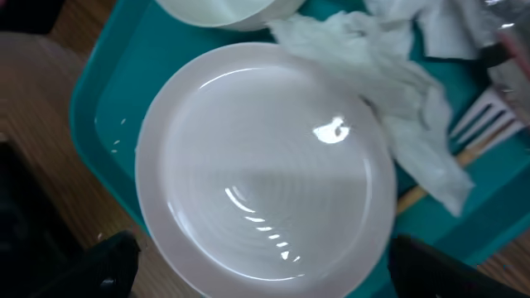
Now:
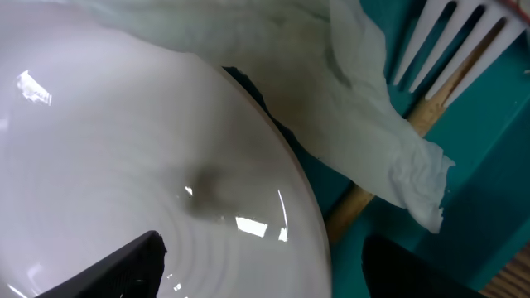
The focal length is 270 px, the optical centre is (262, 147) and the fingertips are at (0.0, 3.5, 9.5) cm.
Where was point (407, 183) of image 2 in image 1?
[445, 188]
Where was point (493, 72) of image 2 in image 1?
[507, 145]
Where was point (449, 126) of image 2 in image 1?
[477, 167]
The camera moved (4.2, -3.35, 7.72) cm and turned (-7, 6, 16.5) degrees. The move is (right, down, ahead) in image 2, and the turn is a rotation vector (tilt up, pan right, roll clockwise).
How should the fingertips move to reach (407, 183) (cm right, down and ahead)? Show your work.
Same point in image 1: (445, 188)
Lens distortion: small
Corrected for the turn = (445, 188) rotated by (7, -6, -16.5) degrees = (406, 107)
Parallax in y = 107 - 183 = -76 px
Pixels from centre = 107 - 147 = -40 px
Depth = (focal length × move down - pixels from centre × move ahead) / parallax = (270 × (-3.35) - (-40) × 7.72) / (-76) = (-904.5 - (-308.8)) / (-76) = -595.7 / (-76) = 7.8 cm
Right of the camera = (x - centre x) × depth / focal length = (407 - 262) × 7.8 / 270 = 4.2 cm
Down from the camera = (y - centre y) × depth / focal length = (183 - 147) × 7.8 / 270 = 1.0 cm
Offset = (right, down, depth) - fingertips = (4.2, 1.0, 7.8) - (0.0, 3.5, 9.5) = (4.2, -2.5, -1.7) cm
Between the fingers? no
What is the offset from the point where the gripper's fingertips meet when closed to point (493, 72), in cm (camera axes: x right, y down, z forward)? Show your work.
Same point in image 1: (507, 145)
Lens distortion: small
Corrected for the turn = (507, 145) rotated by (7, -6, -16.5) degrees = (451, 52)
Parallax in x = 451 - 493 = -42 px
Pixels from centre = 451 - 262 = 189 px
Depth = (focal length × move right - pixels from centre × move ahead) / parallax = (270 × 4.2 - 189 × 7.72) / (-42) = (1134 - 1459.08) / (-42) = -325.08 / (-42) = 7.7 cm
Right of the camera = (x - centre x) × depth / focal length = (493 - 262) × 7.7 / 270 = 6.6 cm
Down from the camera = (y - centre y) × depth / focal length = (72 - 147) × 7.7 / 270 = -2.1 cm
Offset = (right, down, depth) - fingertips = (6.6, -2.1, 7.7) - (0.0, 3.5, 9.5) = (6.6, -5.6, -1.8) cm
Between the fingers? no
